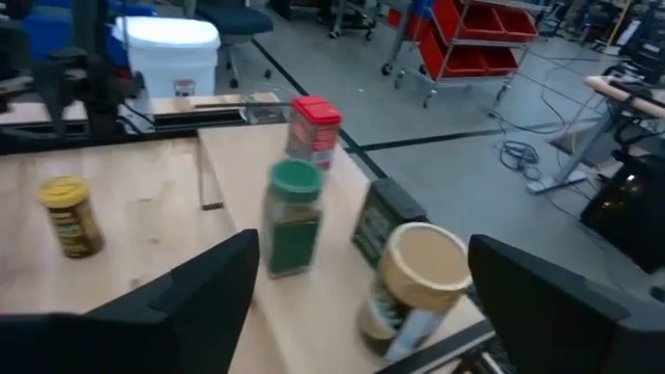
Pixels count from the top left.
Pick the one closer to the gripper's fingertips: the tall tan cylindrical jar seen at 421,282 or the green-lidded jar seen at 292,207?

the tall tan cylindrical jar

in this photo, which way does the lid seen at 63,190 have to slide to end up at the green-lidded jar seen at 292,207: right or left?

right

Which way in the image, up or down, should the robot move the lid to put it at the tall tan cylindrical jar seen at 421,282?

down

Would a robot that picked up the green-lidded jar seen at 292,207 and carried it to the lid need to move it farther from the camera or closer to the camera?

farther

